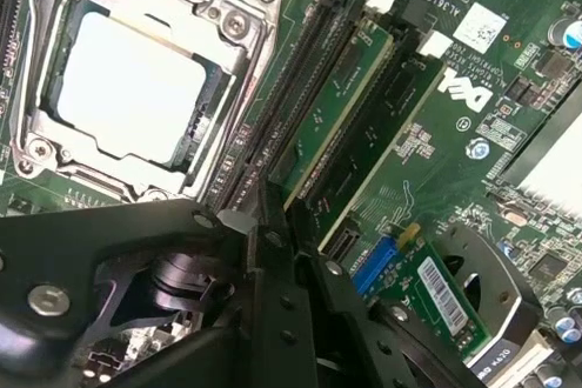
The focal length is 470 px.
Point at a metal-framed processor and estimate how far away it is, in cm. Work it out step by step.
Position in the image: (142, 88)
Edges: (23, 61), (251, 94)
Apparent span = √((251 − 23)² + (94 − 61)²) = 230 px
Physical span ≈ 7.8 cm
Distance from the camera = focal length × physical span ÷ apparent span = 470 × 7.8 ÷ 230 = 15.9 cm
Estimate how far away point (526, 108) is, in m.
0.162
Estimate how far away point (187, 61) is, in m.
0.152
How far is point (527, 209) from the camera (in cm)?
18.2
